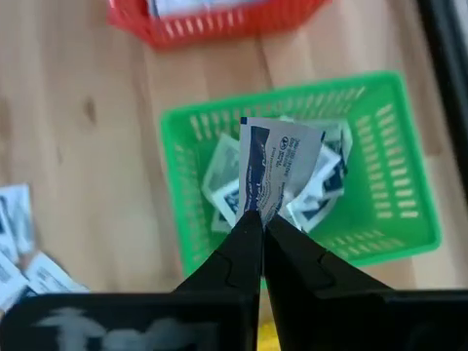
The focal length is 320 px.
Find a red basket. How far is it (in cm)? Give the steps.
Location: (251, 19)
Endpoints: (112, 24), (300, 24)
Size in the image = 300 - 112 = 188 px
Actual size ~ 13.7 cm
Distance from the camera = focal length * actual size / size in the image = 320 * 13.7 / 188 = 23.3 cm
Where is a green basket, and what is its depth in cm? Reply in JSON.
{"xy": [380, 228], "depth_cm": 22.7}
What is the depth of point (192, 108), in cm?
19.2
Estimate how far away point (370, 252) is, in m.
0.194
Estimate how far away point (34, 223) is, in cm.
23.8
